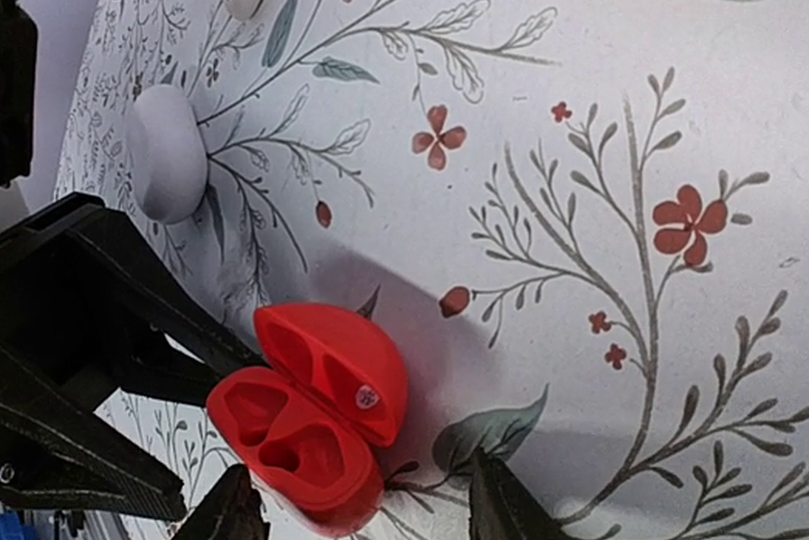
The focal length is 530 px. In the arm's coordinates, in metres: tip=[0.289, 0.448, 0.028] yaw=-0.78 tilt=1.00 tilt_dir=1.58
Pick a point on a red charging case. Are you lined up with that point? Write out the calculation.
Red charging case: pixel (302, 420)
Going straight down, the gripper lands at: (372, 483)
Gap right in the image: about -0.018 m
Gap up in the image: about 0.011 m
Image right, in the arm's axes = (cos(yaw), sin(yaw)) = (cos(-0.78), sin(-0.78)) = (0.711, -0.703)
Image up, in the arm's axes = (-sin(yaw), cos(yaw)) = (0.703, 0.711)
Move = gap right * image right + gap up * image up = -0.018 * (0.711, -0.703) + 0.011 * (0.703, 0.711) = (-0.005, 0.020) m
Goal = tip + move = (0.289, 0.448) + (-0.005, 0.020) = (0.284, 0.468) m
Distance to move = sqrt((-0.005)^2 + 0.020^2) = 0.021 m
Lined up (within 0.02 m)? 0.021 >= 0.02, so no
